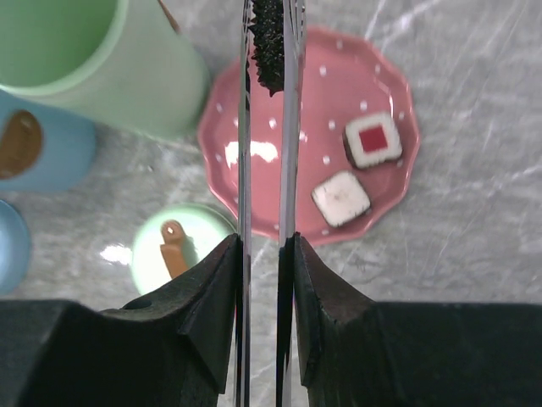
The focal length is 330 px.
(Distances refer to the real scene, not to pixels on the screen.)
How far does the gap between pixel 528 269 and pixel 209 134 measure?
12.59 inches

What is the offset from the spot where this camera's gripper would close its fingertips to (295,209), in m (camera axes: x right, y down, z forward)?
(0.023, -0.011, 0.164)

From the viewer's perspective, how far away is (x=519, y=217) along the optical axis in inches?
11.95

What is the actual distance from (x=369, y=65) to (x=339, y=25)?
54mm

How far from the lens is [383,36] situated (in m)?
0.314

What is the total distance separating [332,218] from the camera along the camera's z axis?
11.32 inches

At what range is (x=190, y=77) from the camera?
27.6 cm

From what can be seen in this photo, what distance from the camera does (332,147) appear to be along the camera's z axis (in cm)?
30.9

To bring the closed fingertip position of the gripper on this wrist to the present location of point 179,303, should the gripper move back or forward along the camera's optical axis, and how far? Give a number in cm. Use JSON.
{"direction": "back", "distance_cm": 7.4}

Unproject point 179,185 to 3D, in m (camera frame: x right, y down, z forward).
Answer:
(-0.097, -0.016, 0.333)

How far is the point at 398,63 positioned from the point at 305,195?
153mm

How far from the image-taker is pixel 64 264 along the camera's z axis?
1.131 ft

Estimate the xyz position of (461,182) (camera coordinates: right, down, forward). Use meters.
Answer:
(0.171, -0.017, 0.308)

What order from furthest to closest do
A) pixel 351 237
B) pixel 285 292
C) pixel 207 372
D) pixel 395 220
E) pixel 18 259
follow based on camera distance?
pixel 18 259, pixel 395 220, pixel 351 237, pixel 285 292, pixel 207 372

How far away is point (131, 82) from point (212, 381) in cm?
18.8

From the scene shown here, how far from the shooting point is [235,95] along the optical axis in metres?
0.315

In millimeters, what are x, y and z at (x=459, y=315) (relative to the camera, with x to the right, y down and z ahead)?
(18, 11, 33)

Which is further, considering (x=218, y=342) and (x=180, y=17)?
(x=180, y=17)

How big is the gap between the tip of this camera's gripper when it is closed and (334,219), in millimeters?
148

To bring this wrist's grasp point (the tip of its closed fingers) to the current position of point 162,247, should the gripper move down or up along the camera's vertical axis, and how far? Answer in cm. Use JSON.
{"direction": "down", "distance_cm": 2.1}

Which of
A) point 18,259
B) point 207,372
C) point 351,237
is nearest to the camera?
point 207,372

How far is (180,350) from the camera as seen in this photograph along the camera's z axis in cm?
6.2

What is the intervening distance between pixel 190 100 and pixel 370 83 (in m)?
0.163

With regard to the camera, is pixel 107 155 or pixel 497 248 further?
pixel 107 155

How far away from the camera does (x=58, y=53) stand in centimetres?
25.5

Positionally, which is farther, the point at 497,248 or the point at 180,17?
the point at 180,17

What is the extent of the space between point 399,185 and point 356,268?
3.44 inches
